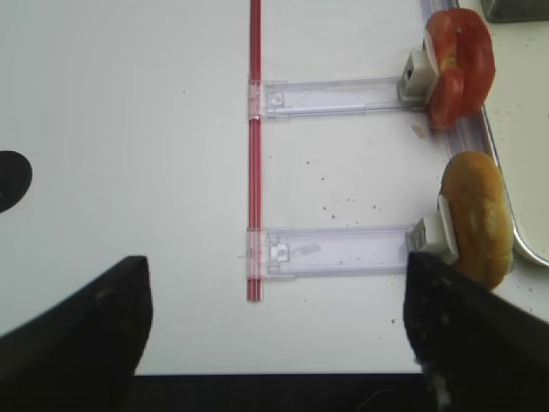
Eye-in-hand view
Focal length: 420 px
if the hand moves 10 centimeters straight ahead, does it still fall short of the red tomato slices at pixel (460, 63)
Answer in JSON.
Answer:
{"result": true}
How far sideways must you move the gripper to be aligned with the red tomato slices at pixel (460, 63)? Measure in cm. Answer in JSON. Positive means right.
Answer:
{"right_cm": 13.7}
